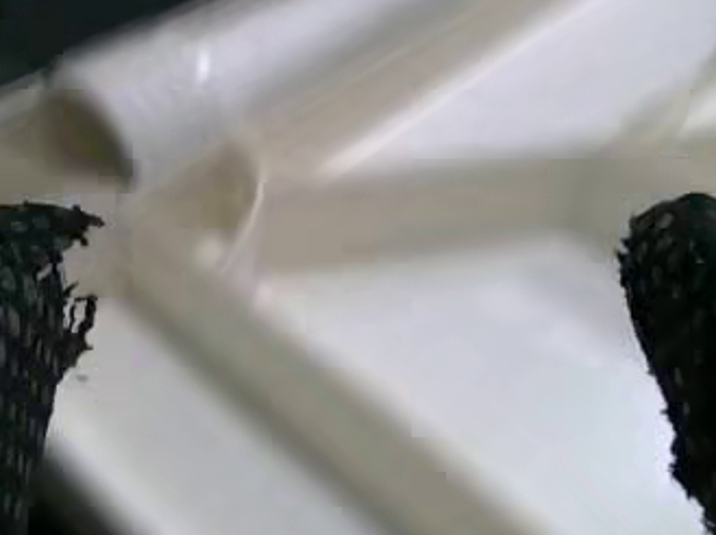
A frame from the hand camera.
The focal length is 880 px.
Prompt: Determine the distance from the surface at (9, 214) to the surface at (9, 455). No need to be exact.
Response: That's roughly 3 cm.

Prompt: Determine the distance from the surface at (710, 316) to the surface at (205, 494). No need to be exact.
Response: That's roughly 13 cm.

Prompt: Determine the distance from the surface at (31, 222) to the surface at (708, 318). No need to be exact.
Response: That's roughly 7 cm.

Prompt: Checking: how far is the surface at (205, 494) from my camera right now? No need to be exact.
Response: The camera is 19 cm from the surface at (205, 494).

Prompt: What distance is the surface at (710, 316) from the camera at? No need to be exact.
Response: The camera is 9 cm from the surface at (710, 316).

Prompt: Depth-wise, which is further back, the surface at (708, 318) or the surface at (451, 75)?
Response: The more distant is the surface at (451, 75).

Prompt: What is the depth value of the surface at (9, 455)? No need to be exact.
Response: 8 cm, roughly.

